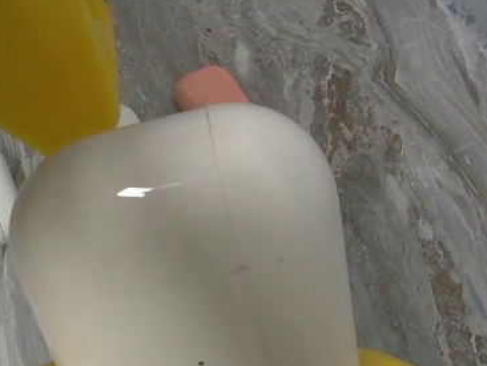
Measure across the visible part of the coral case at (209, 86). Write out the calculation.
Actual size ≈ 4.4 cm
Opposite edges: (175, 90), (237, 83)
Size in pixels = √((237 - 175)² + (90 - 83)²) = 62 px
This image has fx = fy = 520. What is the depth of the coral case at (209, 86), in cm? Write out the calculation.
Distance = focal length · actual size / size in pixels = 520 · 4.4 / 62 = 36.9 cm
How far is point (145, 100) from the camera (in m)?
0.355
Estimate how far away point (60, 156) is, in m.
0.073
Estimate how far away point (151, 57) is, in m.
0.372
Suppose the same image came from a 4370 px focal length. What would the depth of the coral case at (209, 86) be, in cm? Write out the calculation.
Distance = focal length · actual size / size in pixels = 4370 · 4.4 / 62 = 310.1 cm
